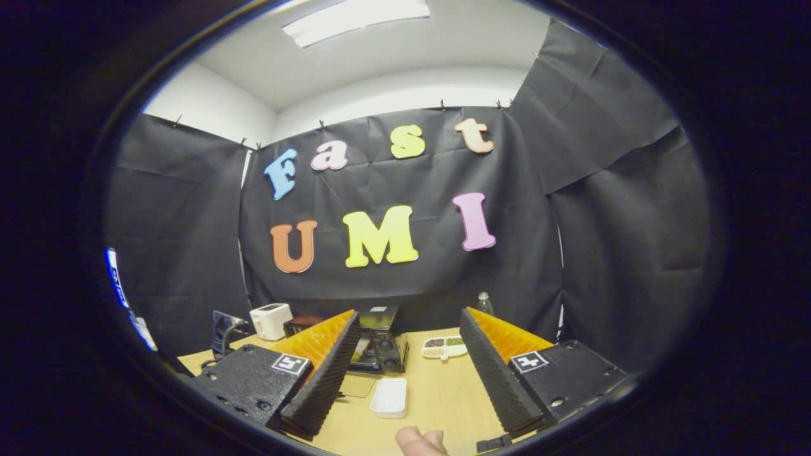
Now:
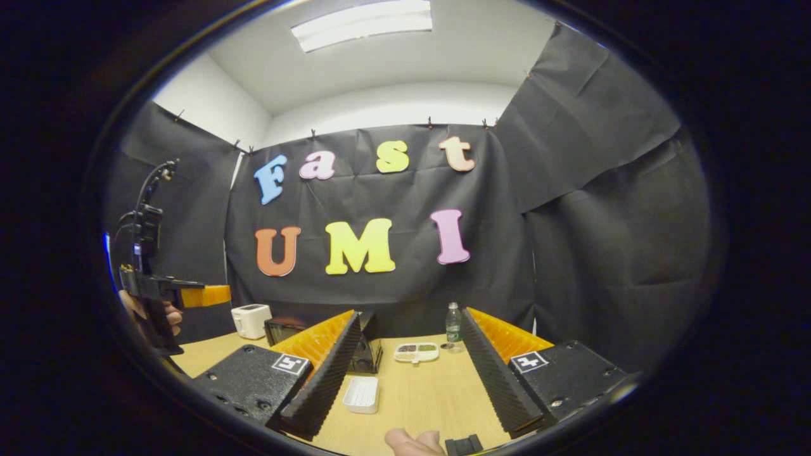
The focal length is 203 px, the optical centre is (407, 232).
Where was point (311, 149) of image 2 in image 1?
[321, 140]
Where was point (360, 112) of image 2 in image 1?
[368, 100]
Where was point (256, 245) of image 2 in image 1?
[272, 242]
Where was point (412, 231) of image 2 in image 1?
[434, 217]
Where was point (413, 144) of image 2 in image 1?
[427, 128]
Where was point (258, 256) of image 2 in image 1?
[275, 254]
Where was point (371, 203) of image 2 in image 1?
[389, 191]
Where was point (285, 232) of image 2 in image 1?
[301, 226]
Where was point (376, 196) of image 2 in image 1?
[393, 183]
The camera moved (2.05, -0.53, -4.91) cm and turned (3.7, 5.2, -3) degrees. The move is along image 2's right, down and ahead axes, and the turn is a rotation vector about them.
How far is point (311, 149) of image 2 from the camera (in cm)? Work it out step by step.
In image 1: (321, 140)
Lens distortion: too large to triangulate
Estimated depth ≈ 107.5 cm
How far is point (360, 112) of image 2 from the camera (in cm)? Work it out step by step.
In image 1: (368, 100)
Lens distortion: too large to triangulate
Estimated depth ≈ 146.1 cm
